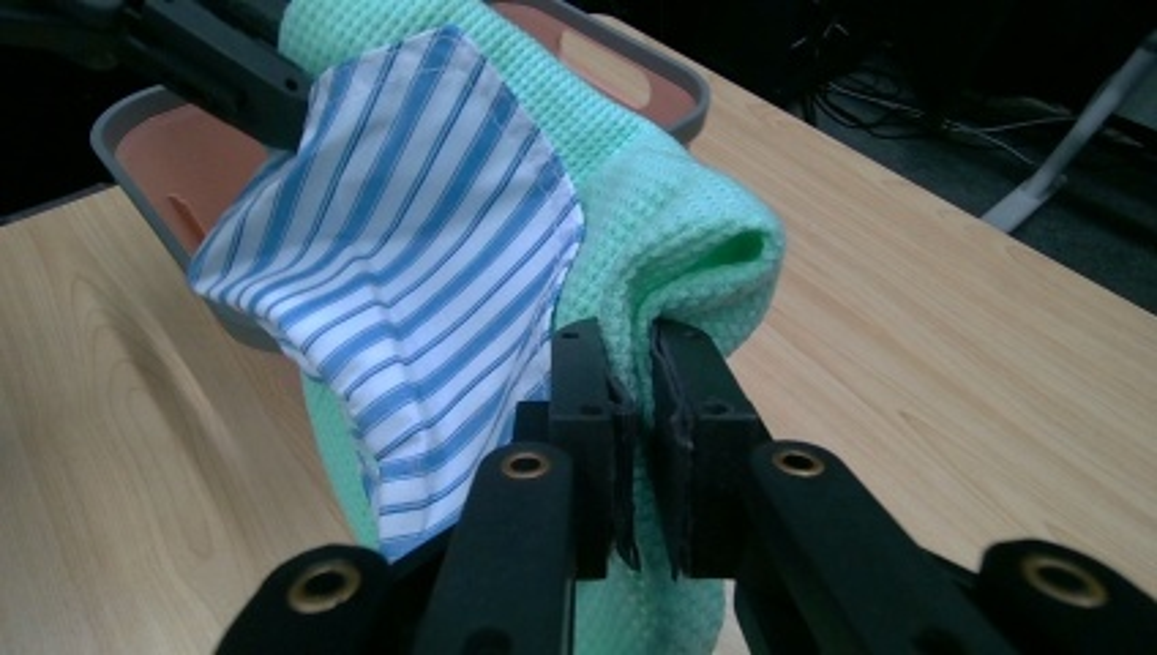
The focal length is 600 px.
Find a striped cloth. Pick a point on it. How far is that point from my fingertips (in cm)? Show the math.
Where the fingertips would meet: pixel (624, 361), depth ≈ 11.2 cm
Striped cloth: pixel (391, 246), depth ≈ 13.3 cm
Forward = object depth - fingertip depth = 13.3 - 11.2 = 2.1 cm
Right of the fingertips ≈ -5.1 cm
Down from the fingertips ≈ -2.5 cm
Distance = √(forward² + right² + down²) = √(2.1² + (-5.1)² + (-2.5)²) = 6.1 cm
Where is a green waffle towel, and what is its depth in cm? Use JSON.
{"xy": [680, 252], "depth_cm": 9.4}
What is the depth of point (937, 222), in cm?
40.5
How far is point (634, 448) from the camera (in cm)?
8.9
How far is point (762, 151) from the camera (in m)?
0.445
